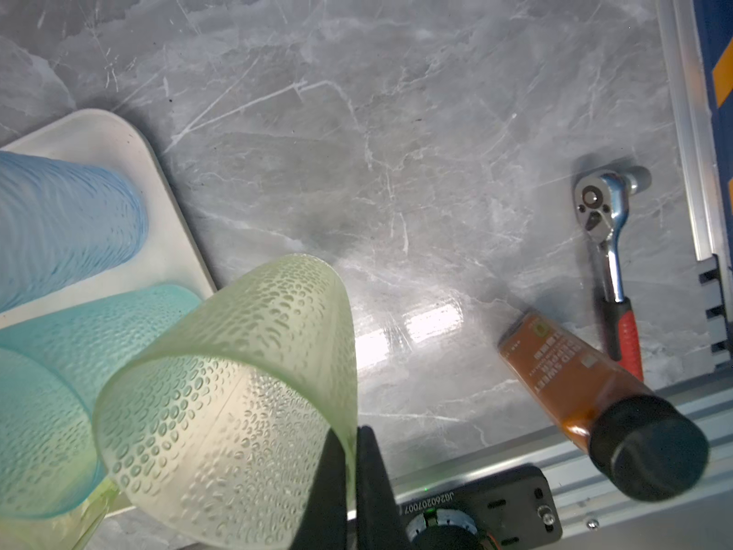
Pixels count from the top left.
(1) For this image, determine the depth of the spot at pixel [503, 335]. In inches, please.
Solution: That's 9.5 inches.
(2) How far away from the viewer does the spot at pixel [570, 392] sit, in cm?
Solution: 16.9 centimeters.
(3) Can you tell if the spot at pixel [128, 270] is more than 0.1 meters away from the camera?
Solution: yes
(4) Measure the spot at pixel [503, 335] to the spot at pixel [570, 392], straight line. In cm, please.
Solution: Just about 7.4 centimeters.
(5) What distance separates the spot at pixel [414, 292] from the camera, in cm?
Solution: 23.3 centimeters from the camera.
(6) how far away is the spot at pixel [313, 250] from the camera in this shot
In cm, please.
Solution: Depth: 22.5 centimeters.
